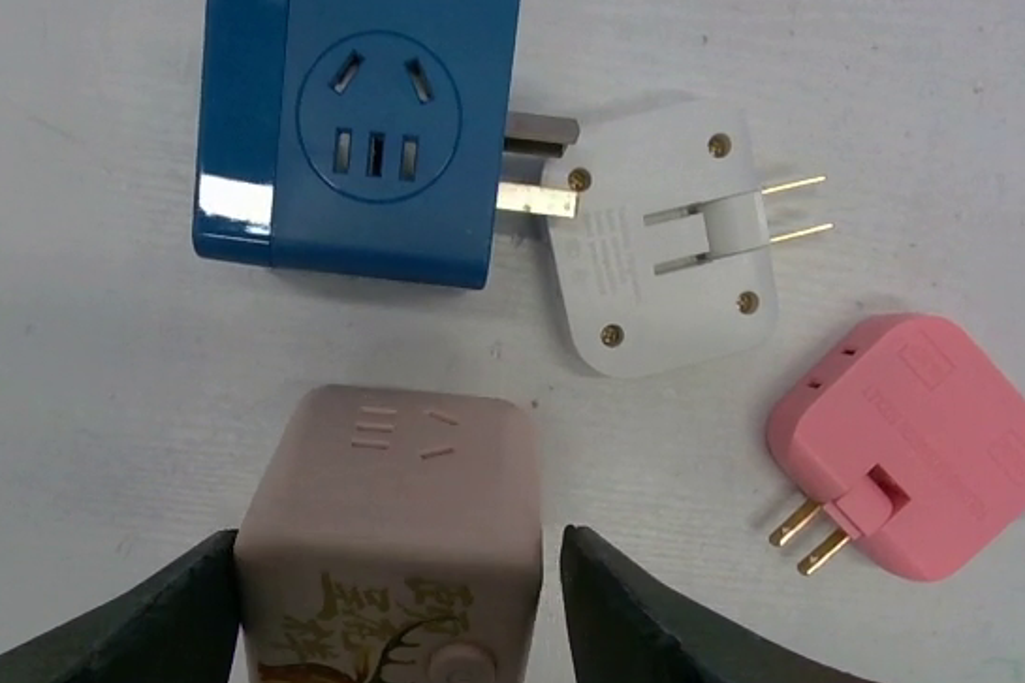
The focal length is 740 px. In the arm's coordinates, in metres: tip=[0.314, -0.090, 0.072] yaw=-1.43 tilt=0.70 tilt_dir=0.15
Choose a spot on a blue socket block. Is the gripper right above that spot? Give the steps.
Blue socket block: at (356, 76)
Going straight down, the gripper lands at: (406, 537)
Offset right in the picture: about -0.010 m
Offset up in the picture: about 0.089 m
Picture right, in the arm's axes = (cos(yaw), sin(yaw)) = (cos(-1.43), sin(-1.43)) = (0.140, -0.990)
Picture up, in the arm's axes = (-sin(yaw), cos(yaw)) = (0.990, 0.140)
Move = offset right * picture right + offset up * picture up = -0.010 * (0.140, -0.990) + 0.089 * (0.990, 0.140) = (0.087, 0.022) m
Target = tip + move = (0.314, -0.090) + (0.087, 0.022) = (0.401, -0.068) m
Length of the move = sqrt(0.087^2 + 0.022^2) = 0.090 m
Lined up (within 0.02 m)? 0.090 >= 0.02, so no
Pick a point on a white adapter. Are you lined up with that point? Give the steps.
White adapter: at (662, 254)
Going straight down, the gripper lands at: (406, 537)
Offset right in the picture: about 0.063 m
Offset up in the picture: about 0.060 m
Picture right, in the arm's axes = (cos(yaw), sin(yaw)) = (cos(-1.43), sin(-1.43)) = (0.140, -0.990)
Picture up, in the arm's axes = (-sin(yaw), cos(yaw)) = (0.990, 0.140)
Move = offset right * picture right + offset up * picture up = 0.063 * (0.140, -0.990) + 0.060 * (0.990, 0.140) = (0.068, -0.054) m
Target = tip + move = (0.314, -0.090) + (0.068, -0.054) = (0.382, -0.144) m
Length of the move = sqrt(0.068^2 + (-0.054)^2) = 0.087 m
Lined up (within 0.02 m)? 0.087 >= 0.02, so no
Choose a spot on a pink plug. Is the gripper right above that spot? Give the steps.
Pink plug: at (905, 439)
Going straight down, the gripper lands at: (406, 537)
Offset right in the picture: about 0.130 m
Offset up in the picture: about 0.013 m
Picture right, in the arm's axes = (cos(yaw), sin(yaw)) = (cos(-1.43), sin(-1.43)) = (0.140, -0.990)
Picture up, in the arm's axes = (-sin(yaw), cos(yaw)) = (0.990, 0.140)
Move = offset right * picture right + offset up * picture up = 0.130 * (0.140, -0.990) + 0.013 * (0.990, 0.140) = (0.031, -0.127) m
Target = tip + move = (0.314, -0.090) + (0.031, -0.127) = (0.345, -0.217) m
Length of the move = sqrt(0.031^2 + (-0.127)^2) = 0.131 m
Lined up (within 0.02 m)? 0.131 >= 0.02, so no
